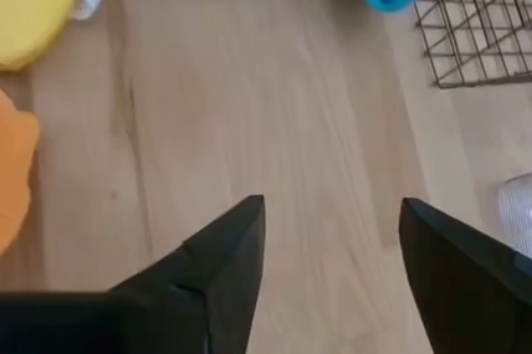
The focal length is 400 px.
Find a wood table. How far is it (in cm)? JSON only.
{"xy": [308, 127], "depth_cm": 25.7}
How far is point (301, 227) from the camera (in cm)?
23.7
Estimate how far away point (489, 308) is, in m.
0.066
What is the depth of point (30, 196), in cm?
18.5
